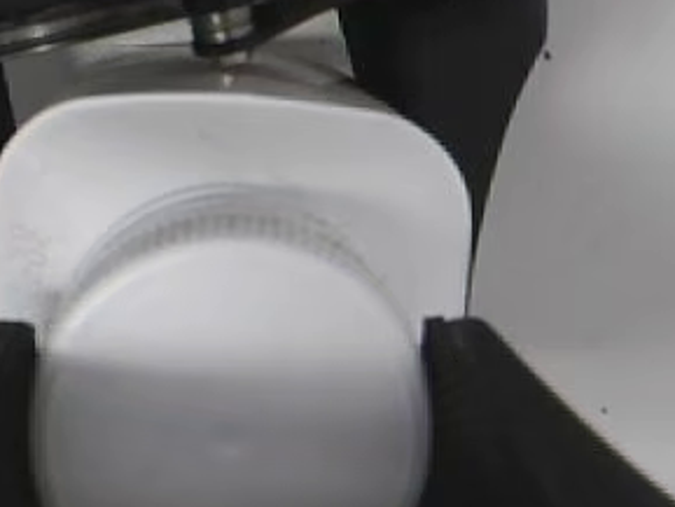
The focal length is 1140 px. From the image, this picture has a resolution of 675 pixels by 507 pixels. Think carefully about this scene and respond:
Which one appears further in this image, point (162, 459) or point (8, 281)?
point (8, 281)

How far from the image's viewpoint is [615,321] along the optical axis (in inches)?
9.49

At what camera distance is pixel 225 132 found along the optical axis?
0.417 ft

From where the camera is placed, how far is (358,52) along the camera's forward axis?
0.569ft

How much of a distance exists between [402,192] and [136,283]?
1.59 inches

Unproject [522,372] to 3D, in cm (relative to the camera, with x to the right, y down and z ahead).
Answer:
(1.7, 1.1, 10.7)

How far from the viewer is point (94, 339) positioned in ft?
0.336

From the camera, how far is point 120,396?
0.104 meters

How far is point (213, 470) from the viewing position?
106 mm

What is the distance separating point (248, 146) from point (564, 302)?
4.99 inches

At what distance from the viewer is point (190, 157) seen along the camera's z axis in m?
0.127

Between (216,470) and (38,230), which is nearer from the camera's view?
(216,470)

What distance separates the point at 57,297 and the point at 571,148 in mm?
133

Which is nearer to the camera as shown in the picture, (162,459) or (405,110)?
(162,459)

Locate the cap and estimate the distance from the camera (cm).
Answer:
(225, 445), 10.5 cm

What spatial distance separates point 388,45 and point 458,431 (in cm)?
7.1

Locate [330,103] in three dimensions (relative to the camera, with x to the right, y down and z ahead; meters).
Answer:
(-0.001, -0.017, 0.130)

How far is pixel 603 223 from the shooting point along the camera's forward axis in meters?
0.237
